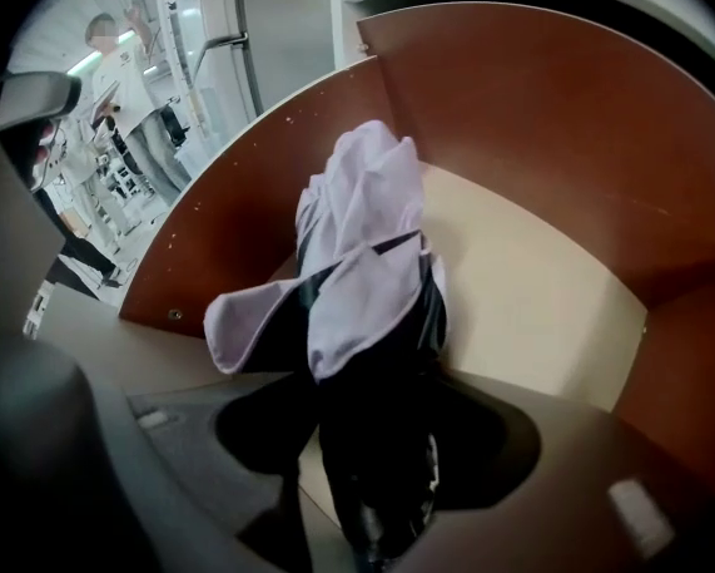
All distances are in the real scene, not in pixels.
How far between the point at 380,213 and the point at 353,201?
1.2 cm

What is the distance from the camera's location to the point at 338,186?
7.7 centimetres

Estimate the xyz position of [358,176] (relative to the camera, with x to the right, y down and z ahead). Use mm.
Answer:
(0, -49, 77)

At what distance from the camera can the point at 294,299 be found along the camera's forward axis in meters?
0.072

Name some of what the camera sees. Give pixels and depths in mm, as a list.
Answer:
- umbrella (361, 255): 70 mm

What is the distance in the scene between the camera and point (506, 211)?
0.113 m

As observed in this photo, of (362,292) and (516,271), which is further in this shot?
(516,271)

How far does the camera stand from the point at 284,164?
0.365ft

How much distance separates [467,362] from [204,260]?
0.183m

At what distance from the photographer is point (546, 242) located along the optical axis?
3.78 inches

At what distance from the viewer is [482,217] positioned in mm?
118

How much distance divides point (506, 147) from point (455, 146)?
4.3 cm

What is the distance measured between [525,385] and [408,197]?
12.0 centimetres

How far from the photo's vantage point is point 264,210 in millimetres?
123

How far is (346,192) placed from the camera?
7.7 cm

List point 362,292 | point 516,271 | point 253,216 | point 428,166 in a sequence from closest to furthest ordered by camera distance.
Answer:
point 362,292 < point 516,271 < point 253,216 < point 428,166

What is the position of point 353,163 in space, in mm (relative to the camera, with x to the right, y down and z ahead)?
(-3, -57, 78)

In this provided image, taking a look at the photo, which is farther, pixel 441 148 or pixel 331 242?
pixel 441 148
